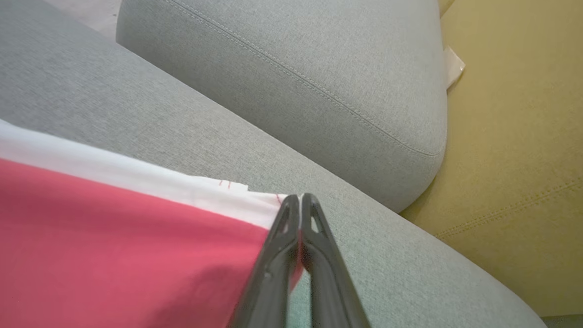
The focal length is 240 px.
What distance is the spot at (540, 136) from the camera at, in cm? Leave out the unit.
30.6

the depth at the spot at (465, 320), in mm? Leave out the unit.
183

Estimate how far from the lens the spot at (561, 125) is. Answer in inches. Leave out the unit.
11.3

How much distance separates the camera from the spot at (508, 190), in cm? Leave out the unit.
31.1

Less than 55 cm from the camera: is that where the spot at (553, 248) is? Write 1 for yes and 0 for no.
1

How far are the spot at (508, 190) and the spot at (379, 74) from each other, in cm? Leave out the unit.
25.0

